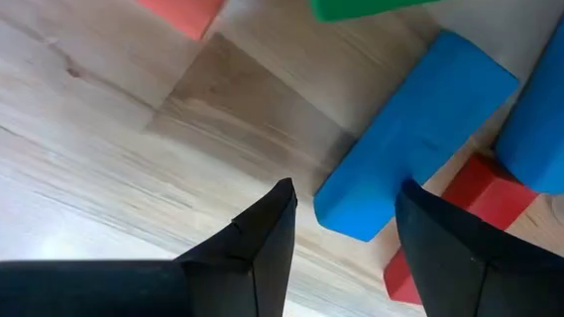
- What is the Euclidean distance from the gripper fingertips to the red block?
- Close to 5.6 centimetres.
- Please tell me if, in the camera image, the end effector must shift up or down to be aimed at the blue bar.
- The gripper should go up.
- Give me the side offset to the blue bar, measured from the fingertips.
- 2.4 centimetres right, more or less.
